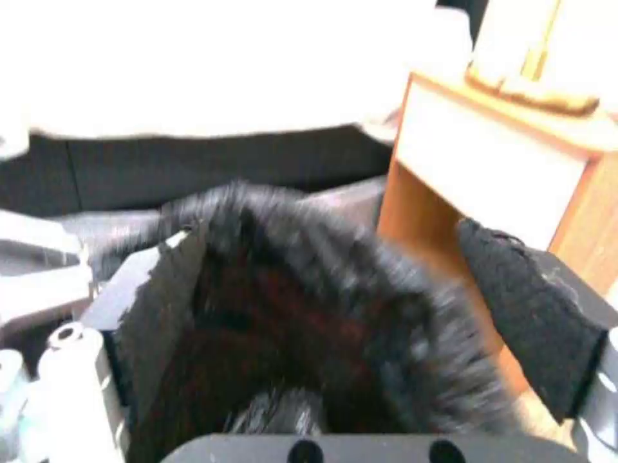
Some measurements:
Q: In this image, which is closer: the surface at <199, 236> or the surface at <133, 155>?
A: the surface at <199, 236>
B: the surface at <133, 155>
A: A
Q: In this image, which is closer: the surface at <306, 45> or the surface at <253, 173>?
A: the surface at <253, 173>
B: the surface at <306, 45>
A: B
Q: In this image, which is closer: the surface at <574, 112> or the surface at <570, 393>?
A: the surface at <574, 112>
B: the surface at <570, 393>
A: B
Q: What is the depth value of the surface at <129, 164>?
A: 241.5 cm
B: 151.1 cm
C: 94.5 cm
D: 59.1 cm
A: D
Q: In the actual world, the surface at <253, 173> is how far from the surface at <129, 164>?
A: 37.6 cm
B: 23.9 cm
A: B
